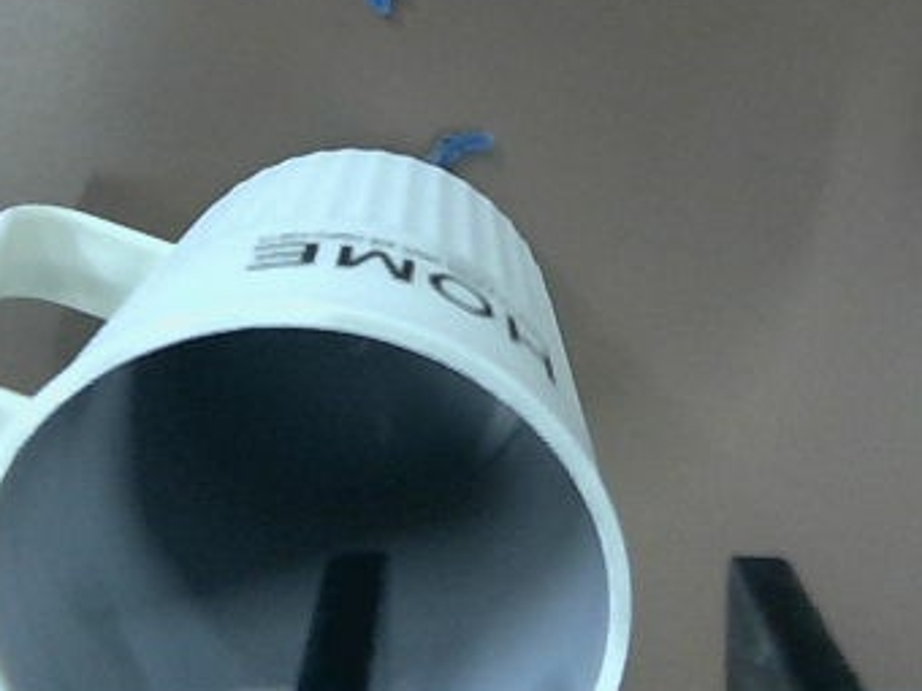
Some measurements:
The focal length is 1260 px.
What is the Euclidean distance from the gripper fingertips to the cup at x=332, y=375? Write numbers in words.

ten centimetres

